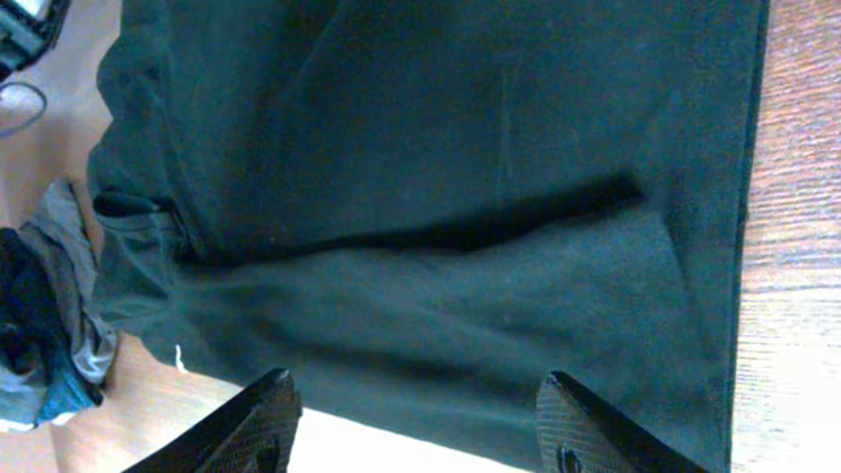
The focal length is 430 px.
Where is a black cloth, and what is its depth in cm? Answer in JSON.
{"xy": [418, 185], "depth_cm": 24.9}
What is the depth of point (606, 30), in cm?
18.4
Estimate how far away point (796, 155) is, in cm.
15.4
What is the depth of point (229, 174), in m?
0.357
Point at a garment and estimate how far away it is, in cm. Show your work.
Pixel: (54, 237)
Edge pixels: (41, 199), (102, 381)
Size in pixels = √((102 − 41)² + (381 − 199)²) = 192 px
Real size ≈ 27.0 cm
Distance from the camera = focal length × real size ÷ size in pixels = 430 × 27.0 ÷ 192 = 60.5 cm
